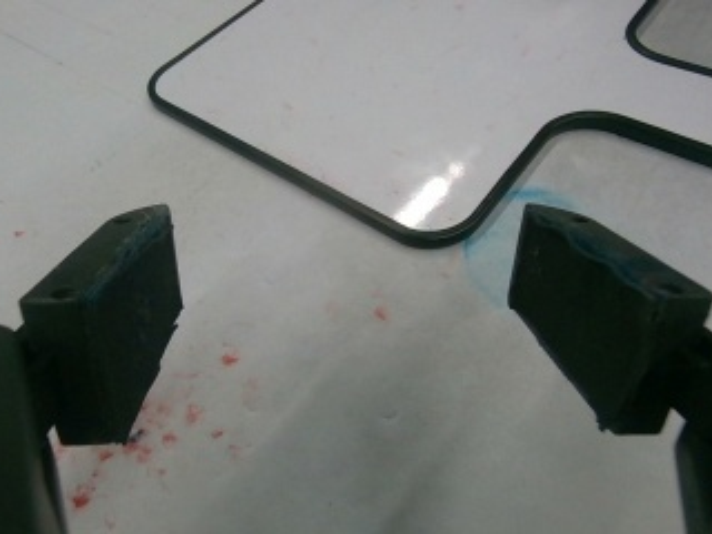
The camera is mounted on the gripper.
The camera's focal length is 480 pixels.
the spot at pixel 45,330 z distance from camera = 70 mm
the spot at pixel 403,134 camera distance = 179 mm
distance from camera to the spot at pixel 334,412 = 128 mm
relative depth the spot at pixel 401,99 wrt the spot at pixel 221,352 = 51 mm
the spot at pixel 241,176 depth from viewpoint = 177 mm
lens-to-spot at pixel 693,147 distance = 165 mm
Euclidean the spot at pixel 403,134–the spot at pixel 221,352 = 101 mm
